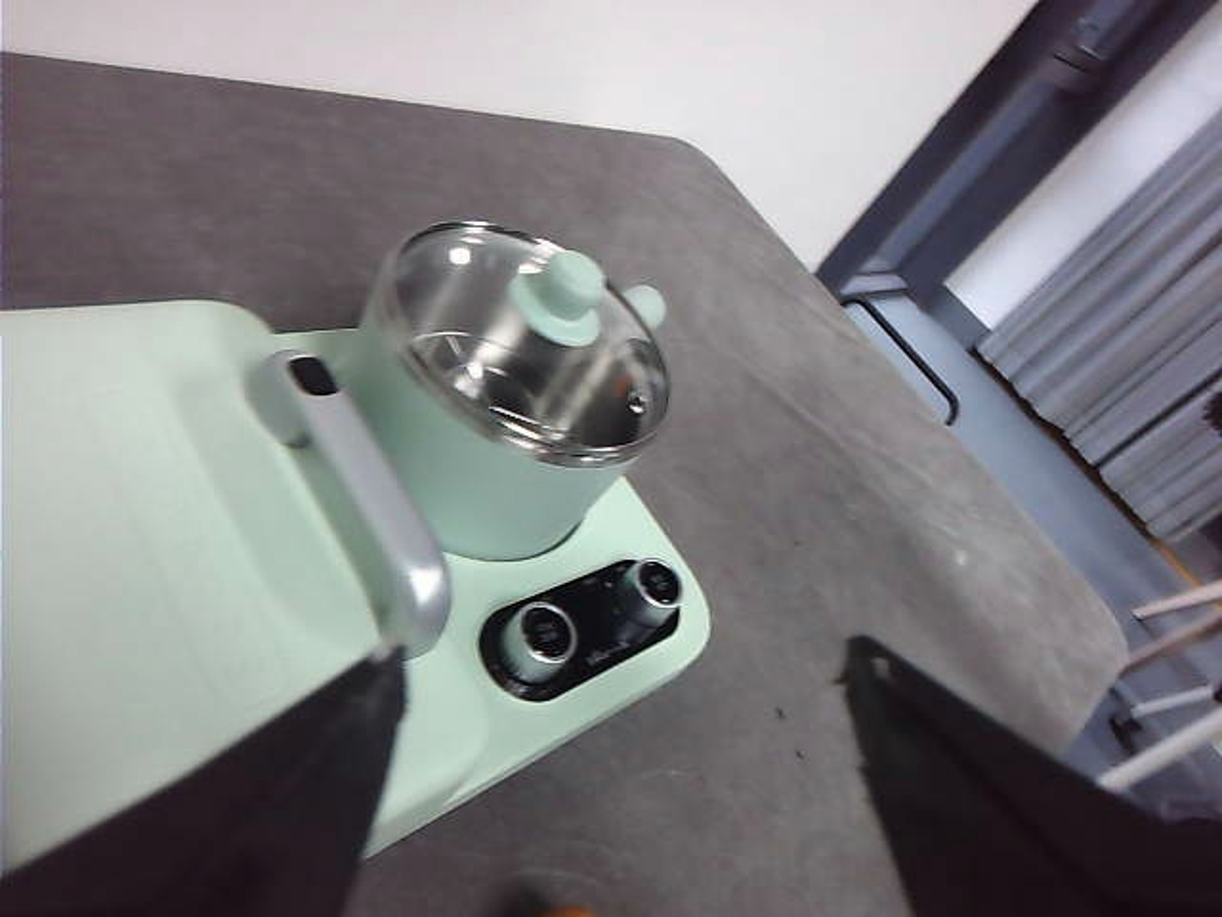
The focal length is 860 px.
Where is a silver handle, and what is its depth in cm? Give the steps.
Location: (294, 392)
Edge pixels: (276, 354), (437, 636)
Apparent size = sqrt((437 - 276)**2 + (636 - 354)**2) = 325 px
Physical size ~ 13.5 cm
Distance = focal length * physical size / apparent size = 860 * 13.5 / 325 = 35.7 cm
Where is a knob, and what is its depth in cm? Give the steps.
Location: (541, 635)
Edge pixels: (508, 671), (565, 614)
Apparent size = sqrt((565 - 508)**2 + (671 - 614)**2) = 81 px
Physical size ~ 3.7 cm
Distance = focal length * physical size / apparent size = 860 * 3.7 / 81 = 39.3 cm
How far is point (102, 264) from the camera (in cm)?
50.1
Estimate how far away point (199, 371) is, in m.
0.379
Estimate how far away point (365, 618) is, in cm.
34.3
